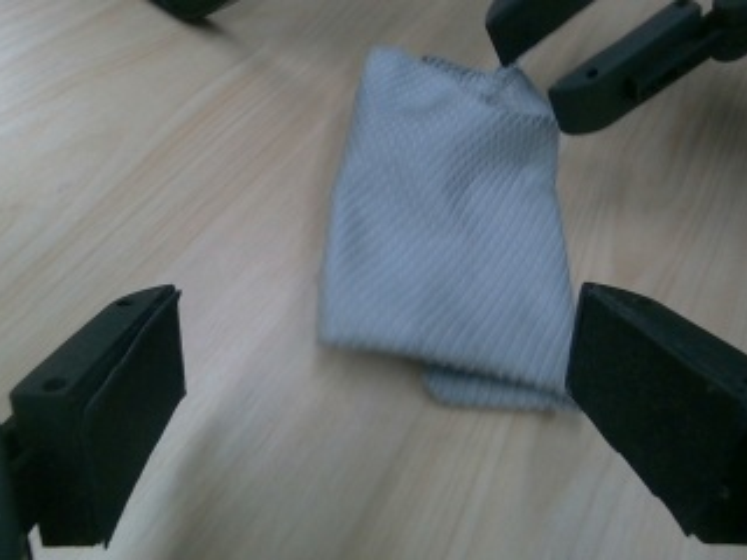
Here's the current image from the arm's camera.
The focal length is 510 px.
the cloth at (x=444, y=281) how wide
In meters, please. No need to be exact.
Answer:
0.07 meters.
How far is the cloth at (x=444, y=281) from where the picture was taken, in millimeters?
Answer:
135 millimeters.
